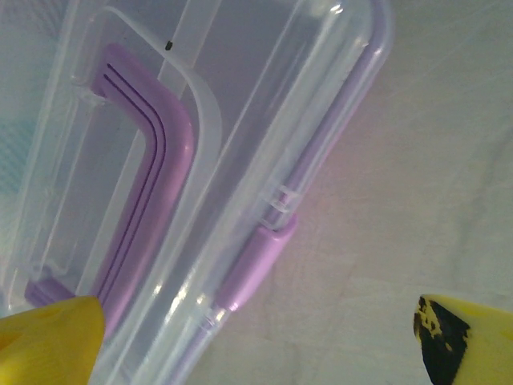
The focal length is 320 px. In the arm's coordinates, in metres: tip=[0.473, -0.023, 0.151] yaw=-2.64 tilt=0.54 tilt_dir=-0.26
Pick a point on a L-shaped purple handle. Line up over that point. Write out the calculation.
L-shaped purple handle: at (131, 265)
Where the gripper would land: (335, 226)
Gap right in the picture ≈ -0.062 m
Gap up in the picture ≈ 0.003 m
Picture right, in the arm's axes = (cos(yaw), sin(yaw)) = (cos(-2.64), sin(-2.64)) = (-0.877, -0.481)
Picture up, in the arm's axes = (-sin(yaw), cos(yaw)) = (0.481, -0.877)
Move = gap right × picture right + gap up × picture up = -0.062 × (-0.877, -0.481) + 0.003 × (0.481, -0.877) = (0.056, 0.027) m
Target = tip + move = (0.473, -0.023) + (0.056, 0.027) = (0.529, 0.004) m
Distance to move = √(0.056² + 0.027²) = 0.062 m
Lined up before moving (within 0.02 m)? 0.062 ≥ 0.02, so no
